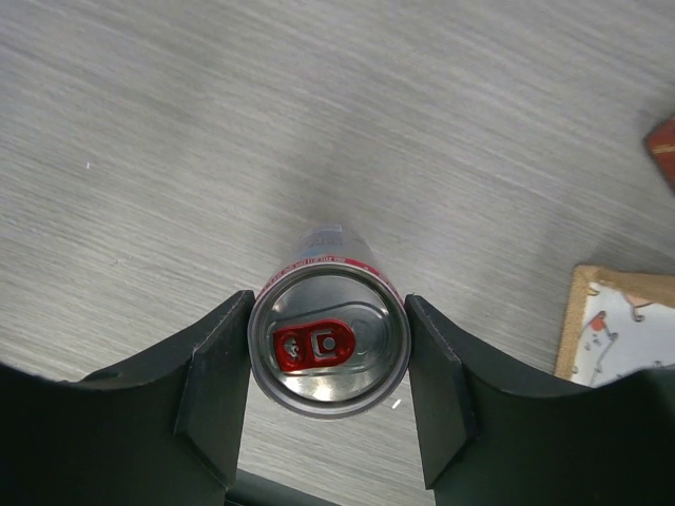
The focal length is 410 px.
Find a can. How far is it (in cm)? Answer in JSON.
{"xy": [329, 329], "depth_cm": 12.6}
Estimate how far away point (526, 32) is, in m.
0.288
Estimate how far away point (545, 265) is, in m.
0.311
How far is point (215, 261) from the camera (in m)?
0.298
